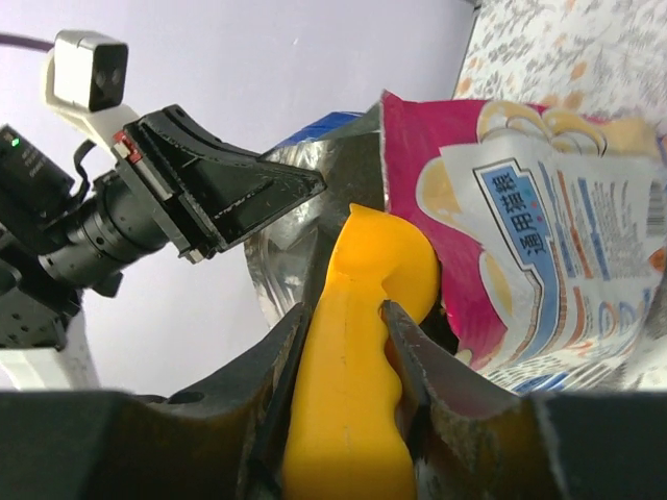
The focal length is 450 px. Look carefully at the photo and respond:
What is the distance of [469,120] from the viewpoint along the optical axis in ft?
0.848

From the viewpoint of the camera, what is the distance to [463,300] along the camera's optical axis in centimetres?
19.4

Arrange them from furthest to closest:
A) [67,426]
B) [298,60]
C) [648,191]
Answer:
[298,60] → [648,191] → [67,426]

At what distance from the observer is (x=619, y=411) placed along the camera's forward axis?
32 millimetres

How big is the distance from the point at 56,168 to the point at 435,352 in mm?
312

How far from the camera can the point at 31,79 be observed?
68.4 cm

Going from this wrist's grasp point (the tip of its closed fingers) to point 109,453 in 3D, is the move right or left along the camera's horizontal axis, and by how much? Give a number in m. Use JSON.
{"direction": "left", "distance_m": 0.021}

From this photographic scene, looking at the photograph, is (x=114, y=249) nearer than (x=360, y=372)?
No

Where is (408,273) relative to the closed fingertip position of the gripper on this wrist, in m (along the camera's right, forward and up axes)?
(0.025, 0.026, 0.011)

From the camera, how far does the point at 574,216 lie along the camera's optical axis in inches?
10.79

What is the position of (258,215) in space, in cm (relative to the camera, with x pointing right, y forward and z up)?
(-5.2, 31.8, 2.4)

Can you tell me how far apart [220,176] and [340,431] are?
0.249 metres

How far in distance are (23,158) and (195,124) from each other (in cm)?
11.0

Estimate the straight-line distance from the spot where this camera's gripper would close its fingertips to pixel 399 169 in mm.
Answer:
101

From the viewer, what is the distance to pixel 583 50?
51.7 cm

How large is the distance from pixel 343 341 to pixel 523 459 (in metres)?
0.073

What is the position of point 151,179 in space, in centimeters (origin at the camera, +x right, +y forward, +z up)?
(-11.4, 28.7, 4.4)

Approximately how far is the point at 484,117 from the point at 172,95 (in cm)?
61.6

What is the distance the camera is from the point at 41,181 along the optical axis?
0.303 meters

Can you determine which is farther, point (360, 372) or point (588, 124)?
point (588, 124)

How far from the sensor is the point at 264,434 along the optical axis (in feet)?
0.236

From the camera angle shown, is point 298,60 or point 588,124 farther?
point 298,60

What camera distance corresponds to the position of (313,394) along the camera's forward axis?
8.9 cm

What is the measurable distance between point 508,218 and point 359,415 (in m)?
0.186

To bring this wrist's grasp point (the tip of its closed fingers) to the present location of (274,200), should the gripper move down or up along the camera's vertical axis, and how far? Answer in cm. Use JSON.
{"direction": "up", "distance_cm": 5.4}

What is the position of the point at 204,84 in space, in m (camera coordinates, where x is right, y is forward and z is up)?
(-0.211, 0.749, 0.272)

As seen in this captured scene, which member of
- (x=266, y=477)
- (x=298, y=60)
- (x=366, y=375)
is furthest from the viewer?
(x=298, y=60)
